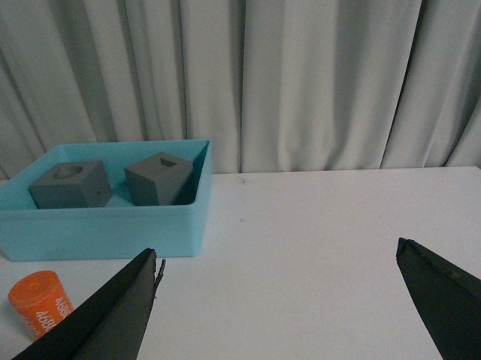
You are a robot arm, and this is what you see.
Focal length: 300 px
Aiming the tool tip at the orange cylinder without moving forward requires 0.218 m left and 0.190 m down.
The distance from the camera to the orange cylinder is 0.309 m.
